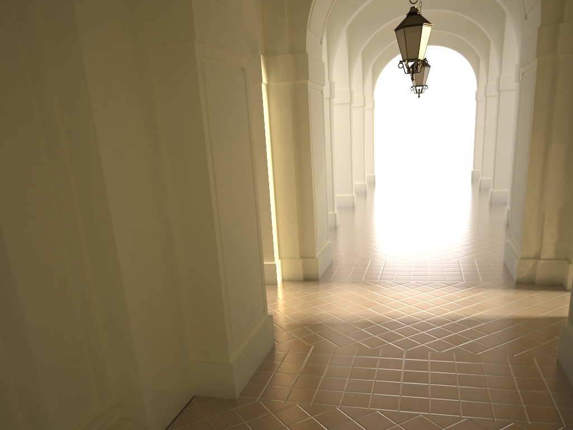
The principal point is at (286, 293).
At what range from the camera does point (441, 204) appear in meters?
17.1

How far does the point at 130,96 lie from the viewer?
421 centimetres

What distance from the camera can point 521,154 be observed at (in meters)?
8.60

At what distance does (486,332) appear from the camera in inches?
261

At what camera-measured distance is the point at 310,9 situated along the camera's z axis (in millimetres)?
8096

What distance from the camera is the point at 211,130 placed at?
15.6 ft

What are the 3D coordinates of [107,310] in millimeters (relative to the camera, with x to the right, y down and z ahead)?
(-1573, 151, 4297)

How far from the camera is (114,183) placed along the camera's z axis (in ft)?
13.2

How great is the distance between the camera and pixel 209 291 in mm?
5109

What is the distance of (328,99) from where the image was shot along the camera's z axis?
43.8ft

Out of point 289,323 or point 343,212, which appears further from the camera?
point 343,212

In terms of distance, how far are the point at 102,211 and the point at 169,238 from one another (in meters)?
0.98

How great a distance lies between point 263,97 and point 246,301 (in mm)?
4302

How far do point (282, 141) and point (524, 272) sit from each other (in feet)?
15.8

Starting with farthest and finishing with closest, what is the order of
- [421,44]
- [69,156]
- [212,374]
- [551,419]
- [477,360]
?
1. [421,44]
2. [477,360]
3. [212,374]
4. [551,419]
5. [69,156]

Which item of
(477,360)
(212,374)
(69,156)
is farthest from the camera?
(477,360)

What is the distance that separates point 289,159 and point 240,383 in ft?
15.8

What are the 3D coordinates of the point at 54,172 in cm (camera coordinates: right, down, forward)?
(-179, -93, 378)

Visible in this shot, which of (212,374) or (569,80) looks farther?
(569,80)

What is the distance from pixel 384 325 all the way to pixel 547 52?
480 centimetres

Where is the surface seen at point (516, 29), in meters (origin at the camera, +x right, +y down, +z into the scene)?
(5.54, -6.35, 11.80)

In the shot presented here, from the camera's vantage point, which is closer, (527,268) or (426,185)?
(527,268)

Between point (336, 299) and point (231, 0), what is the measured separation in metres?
4.71
